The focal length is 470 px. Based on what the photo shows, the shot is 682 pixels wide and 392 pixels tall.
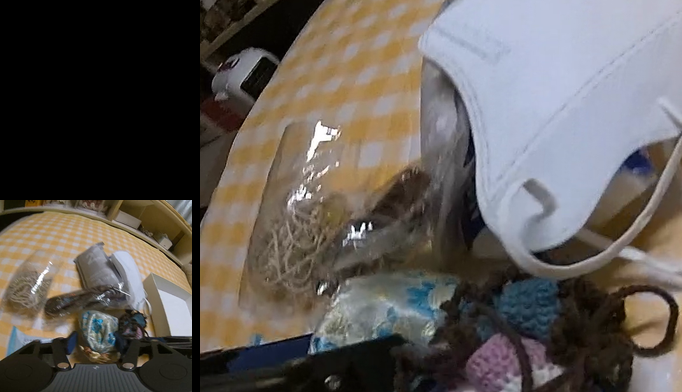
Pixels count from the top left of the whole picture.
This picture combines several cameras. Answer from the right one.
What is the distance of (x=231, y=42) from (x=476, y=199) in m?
1.019

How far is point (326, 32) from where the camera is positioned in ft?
1.572

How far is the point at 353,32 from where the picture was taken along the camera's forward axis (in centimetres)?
43.8

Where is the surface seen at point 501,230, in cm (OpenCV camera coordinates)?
(2.1, 1.2, 16.2)

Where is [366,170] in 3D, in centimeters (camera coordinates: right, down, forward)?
(-5.0, -1.8, 31.7)

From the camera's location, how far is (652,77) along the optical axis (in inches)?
6.55

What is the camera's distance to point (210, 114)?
1.333m

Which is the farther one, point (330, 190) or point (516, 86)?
point (330, 190)

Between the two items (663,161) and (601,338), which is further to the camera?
(663,161)

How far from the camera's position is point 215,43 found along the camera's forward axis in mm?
977

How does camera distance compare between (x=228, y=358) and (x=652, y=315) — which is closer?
(x=652, y=315)

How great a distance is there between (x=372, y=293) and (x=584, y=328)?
0.285ft

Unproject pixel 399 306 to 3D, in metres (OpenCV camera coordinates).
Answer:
(-0.016, 0.040, 0.171)

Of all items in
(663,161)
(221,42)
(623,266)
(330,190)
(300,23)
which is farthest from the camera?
(221,42)

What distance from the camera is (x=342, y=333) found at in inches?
6.78

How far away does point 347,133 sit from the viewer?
35.0 centimetres

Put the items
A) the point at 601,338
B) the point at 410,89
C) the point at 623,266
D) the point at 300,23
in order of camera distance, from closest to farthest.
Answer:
the point at 601,338
the point at 623,266
the point at 410,89
the point at 300,23

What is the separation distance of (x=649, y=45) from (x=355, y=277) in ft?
0.504

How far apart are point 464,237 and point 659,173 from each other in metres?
0.080

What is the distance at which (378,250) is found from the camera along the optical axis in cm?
19.2

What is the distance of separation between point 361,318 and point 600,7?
15.9 cm

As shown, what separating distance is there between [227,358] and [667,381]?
18.6cm

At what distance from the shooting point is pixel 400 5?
0.414 metres
